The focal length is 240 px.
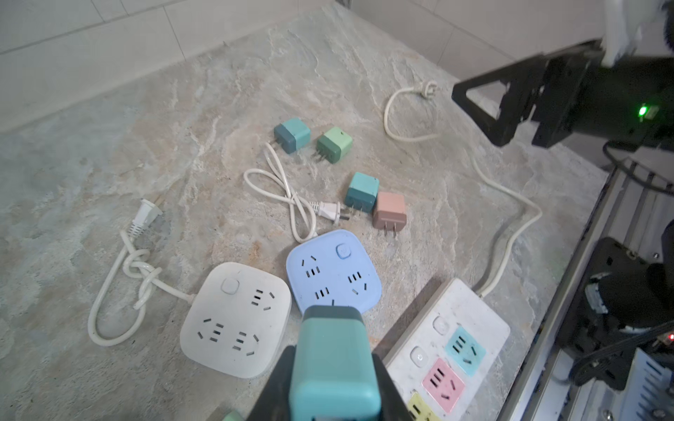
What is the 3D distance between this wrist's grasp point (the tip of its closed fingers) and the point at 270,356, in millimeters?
165

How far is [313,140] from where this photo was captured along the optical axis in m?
0.402

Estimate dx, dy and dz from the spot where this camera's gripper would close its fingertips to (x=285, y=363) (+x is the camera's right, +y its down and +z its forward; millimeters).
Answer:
(-11, -11, -22)

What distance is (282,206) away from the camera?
342 millimetres

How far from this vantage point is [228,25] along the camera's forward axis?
1.665ft

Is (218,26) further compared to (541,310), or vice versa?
(218,26)

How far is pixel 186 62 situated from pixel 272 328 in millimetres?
504

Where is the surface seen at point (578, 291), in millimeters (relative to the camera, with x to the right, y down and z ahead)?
(342, 84, 316)

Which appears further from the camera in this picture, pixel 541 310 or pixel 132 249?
pixel 541 310

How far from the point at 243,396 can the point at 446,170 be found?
16.30 inches

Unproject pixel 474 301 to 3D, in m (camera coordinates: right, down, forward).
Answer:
(0.174, 0.085, 0.274)

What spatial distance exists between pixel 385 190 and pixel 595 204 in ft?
1.185

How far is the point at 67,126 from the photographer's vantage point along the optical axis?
371mm

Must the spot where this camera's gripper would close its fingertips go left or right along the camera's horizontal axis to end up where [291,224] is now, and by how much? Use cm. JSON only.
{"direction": "left", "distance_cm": 4.7}

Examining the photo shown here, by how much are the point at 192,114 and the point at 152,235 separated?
0.213 metres

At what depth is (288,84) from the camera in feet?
1.509

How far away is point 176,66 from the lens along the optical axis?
0.454m

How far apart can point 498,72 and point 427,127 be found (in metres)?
0.241

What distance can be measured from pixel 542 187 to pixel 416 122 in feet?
0.773

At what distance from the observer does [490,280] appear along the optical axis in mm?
318

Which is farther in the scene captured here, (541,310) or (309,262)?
(541,310)

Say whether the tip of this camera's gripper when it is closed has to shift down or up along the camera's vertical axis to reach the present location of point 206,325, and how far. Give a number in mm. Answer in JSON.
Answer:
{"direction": "down", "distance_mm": 46}

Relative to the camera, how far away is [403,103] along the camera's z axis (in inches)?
18.32

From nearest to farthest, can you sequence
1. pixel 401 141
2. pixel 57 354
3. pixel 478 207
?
1. pixel 57 354
2. pixel 478 207
3. pixel 401 141

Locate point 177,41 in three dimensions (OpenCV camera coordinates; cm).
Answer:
(-29.2, -33.8, 46.4)

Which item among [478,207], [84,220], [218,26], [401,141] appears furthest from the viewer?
[218,26]

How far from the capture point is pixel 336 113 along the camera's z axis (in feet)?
1.428
